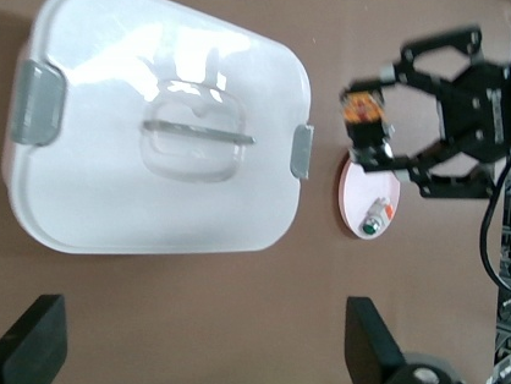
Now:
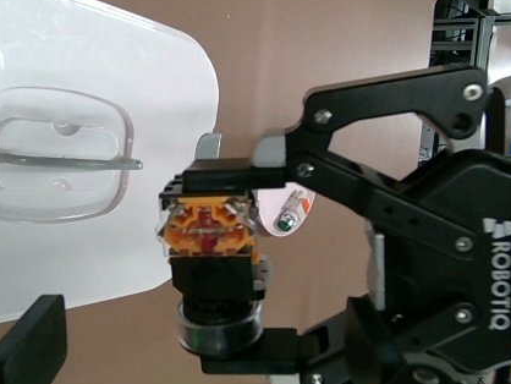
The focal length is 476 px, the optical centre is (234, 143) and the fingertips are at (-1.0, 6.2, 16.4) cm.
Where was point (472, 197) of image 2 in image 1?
[481, 83]
